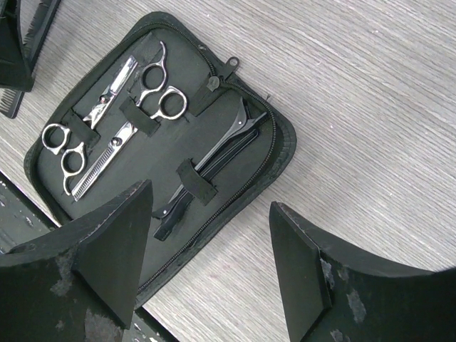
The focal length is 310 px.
The arm's lateral step to align the jaws with the long black comb @ (43, 16) is seventeen centimetres to the left.
To be level with the zip case @ (209, 144), the gripper must still advance ten centimetres.
The camera sees the long black comb @ (43, 16) at a depth of thirty-one centimetres.
